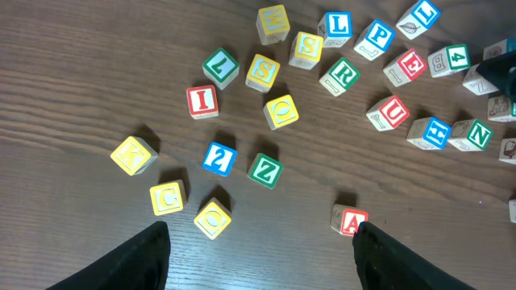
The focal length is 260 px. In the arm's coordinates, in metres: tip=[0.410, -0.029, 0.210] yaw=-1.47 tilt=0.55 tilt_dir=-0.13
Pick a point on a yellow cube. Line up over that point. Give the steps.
Yellow cube: pixel (212, 221)
Where the gripper would land: (232, 187)
Offset right in the picture ≈ -0.021 m
Offset up in the picture ≈ -0.033 m
Picture right, in the arm's axes = (cos(yaw), sin(yaw)) = (cos(-1.47), sin(-1.47)) = (0.101, -0.995)
Picture up, in the arm's axes = (-sin(yaw), cos(yaw)) = (0.995, 0.101)
Move = offset right × picture right + offset up × picture up = -0.021 × (0.101, -0.995) + (-0.033) × (0.995, 0.101) = (-0.035, 0.018) m
New position = tip + move = (0.410, -0.029) + (-0.035, 0.018) = (0.375, -0.011) m
Length of the move = √((-0.035)² + 0.018²) = 0.039 m
Lined up already (within 0.02 m)? 0.039 ≥ 0.02, so no
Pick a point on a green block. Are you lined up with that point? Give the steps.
Green block: pixel (266, 169)
Where the gripper would land: (232, 187)
Offset right in the picture ≈ 0.034 m
Offset up in the picture ≈ 0.023 m
Picture right, in the arm's axes = (cos(yaw), sin(yaw)) = (cos(-1.47), sin(-1.47)) = (0.101, -0.995)
Picture up, in the arm's axes = (-sin(yaw), cos(yaw)) = (0.995, 0.101)
Move = offset right × picture right + offset up × picture up = 0.034 × (0.101, -0.995) + 0.023 × (0.995, 0.101) = (0.026, -0.032) m
New position = tip + move = (0.410, -0.029) + (0.026, -0.032) = (0.436, -0.061) m
Length of the move = √(0.026² + (-0.032)²) = 0.041 m
Lined up (within 0.02 m)? 0.041 ≥ 0.02, so no
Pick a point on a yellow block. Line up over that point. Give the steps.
Yellow block: pixel (264, 68)
Where the gripper would land: (232, 187)
Offset right in the picture ≈ 0.030 m
Offset up in the picture ≈ 0.133 m
Picture right, in the arm's axes = (cos(yaw), sin(yaw)) = (cos(-1.47), sin(-1.47)) = (0.101, -0.995)
Picture up, in the arm's axes = (-sin(yaw), cos(yaw)) = (0.995, 0.101)
Move = offset right × picture right + offset up × picture up = 0.030 × (0.101, -0.995) + 0.133 × (0.995, 0.101) = (0.135, -0.016) m
New position = tip + move = (0.410, -0.029) + (0.135, -0.016) = (0.545, -0.045) m
Length of the move = √(0.135² + (-0.016)²) = 0.136 m
Lined up already (within 0.02 m)? 0.136 ≥ 0.02, so no
